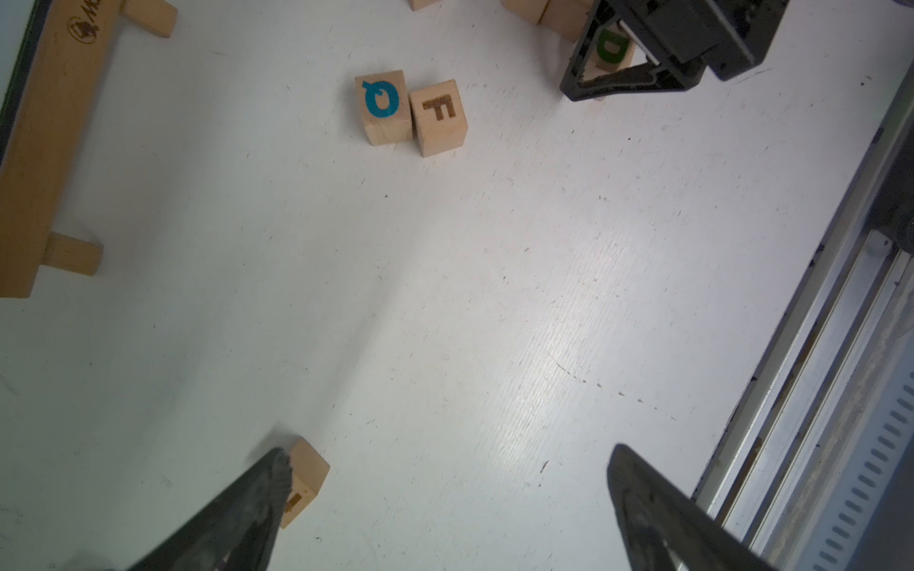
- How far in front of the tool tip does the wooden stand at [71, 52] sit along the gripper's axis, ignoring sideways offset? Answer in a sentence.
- Counting only the direction the gripper points, the wooden stand at [71, 52] is ahead of the jaw tips by 5.1 inches.
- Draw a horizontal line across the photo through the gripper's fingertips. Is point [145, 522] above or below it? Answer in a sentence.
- In the photo, point [145, 522] is below the gripper's fingertips.
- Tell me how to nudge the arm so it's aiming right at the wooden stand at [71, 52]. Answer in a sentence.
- Lining the jaws up with the wooden stand at [71, 52] requires a translation of 7.5 inches to the left and 4.4 inches up.
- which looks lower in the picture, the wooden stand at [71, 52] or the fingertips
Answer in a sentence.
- In the picture, the fingertips appear lower than the wooden stand at [71, 52].
